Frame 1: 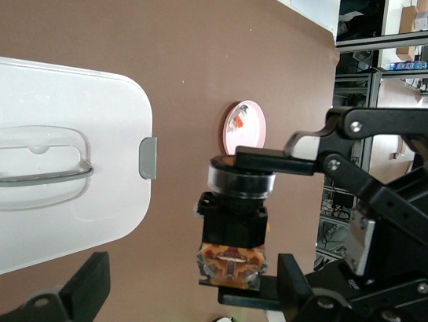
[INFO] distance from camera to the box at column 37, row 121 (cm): 34
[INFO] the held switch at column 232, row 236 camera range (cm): 14
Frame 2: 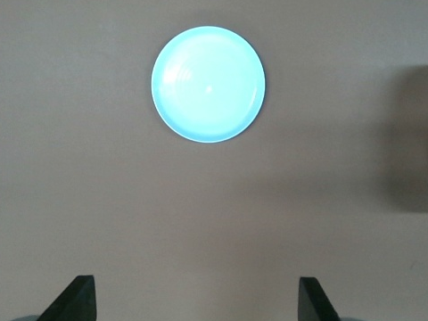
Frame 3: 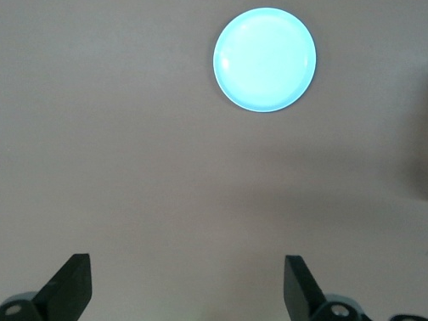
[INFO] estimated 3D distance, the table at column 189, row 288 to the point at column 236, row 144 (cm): 33
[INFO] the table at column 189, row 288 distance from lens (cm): 72
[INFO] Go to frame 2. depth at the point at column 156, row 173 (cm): 61
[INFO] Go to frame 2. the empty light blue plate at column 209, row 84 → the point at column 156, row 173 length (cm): 18
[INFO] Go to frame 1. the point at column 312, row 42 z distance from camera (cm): 110
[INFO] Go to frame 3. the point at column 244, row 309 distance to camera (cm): 72
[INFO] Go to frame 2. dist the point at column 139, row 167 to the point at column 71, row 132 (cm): 13
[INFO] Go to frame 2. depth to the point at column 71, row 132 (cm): 61
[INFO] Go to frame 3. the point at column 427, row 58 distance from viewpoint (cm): 60
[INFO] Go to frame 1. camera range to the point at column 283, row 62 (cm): 98
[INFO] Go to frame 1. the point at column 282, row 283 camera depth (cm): 14
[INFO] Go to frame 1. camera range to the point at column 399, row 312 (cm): 10
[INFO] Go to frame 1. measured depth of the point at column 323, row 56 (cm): 119
